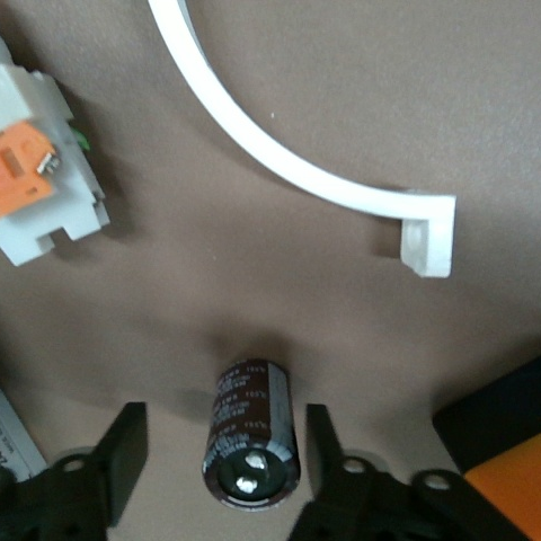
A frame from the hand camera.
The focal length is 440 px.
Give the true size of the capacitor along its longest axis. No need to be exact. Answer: 0.05 m
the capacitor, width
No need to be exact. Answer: 0.03 m
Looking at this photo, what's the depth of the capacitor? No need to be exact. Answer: 0.13 m
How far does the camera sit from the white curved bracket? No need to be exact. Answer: 0.12 m
